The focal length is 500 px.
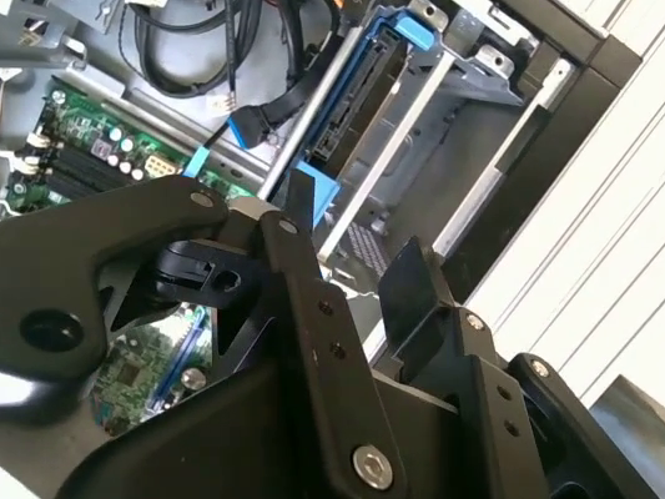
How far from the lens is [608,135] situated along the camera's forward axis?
1.244 feet

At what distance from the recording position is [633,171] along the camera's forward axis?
390 mm

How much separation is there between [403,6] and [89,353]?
18.5 cm

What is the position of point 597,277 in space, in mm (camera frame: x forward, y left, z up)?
(423, -229, -24)

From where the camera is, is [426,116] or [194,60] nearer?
[194,60]

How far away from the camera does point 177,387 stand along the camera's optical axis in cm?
40.7

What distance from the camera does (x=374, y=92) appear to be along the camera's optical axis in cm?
21.2

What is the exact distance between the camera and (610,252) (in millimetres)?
415

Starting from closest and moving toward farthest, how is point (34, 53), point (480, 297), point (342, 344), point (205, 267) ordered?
point (342, 344)
point (205, 267)
point (34, 53)
point (480, 297)

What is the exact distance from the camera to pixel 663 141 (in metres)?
0.38

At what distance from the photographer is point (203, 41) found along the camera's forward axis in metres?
0.34

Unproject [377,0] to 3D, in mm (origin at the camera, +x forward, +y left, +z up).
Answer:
(206, -19, 105)

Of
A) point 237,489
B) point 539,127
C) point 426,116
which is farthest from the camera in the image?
point 426,116

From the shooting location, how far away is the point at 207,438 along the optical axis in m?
0.07

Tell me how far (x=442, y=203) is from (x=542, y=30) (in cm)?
11.2

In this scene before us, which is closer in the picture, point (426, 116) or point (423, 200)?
point (423, 200)

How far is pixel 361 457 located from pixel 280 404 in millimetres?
17

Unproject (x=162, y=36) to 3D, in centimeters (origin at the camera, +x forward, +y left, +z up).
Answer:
(33.4, 11.6, 14.5)

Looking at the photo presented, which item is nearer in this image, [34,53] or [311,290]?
[311,290]

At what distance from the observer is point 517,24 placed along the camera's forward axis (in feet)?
0.63

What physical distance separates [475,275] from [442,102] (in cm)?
18.3

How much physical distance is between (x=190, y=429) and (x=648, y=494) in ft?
0.27
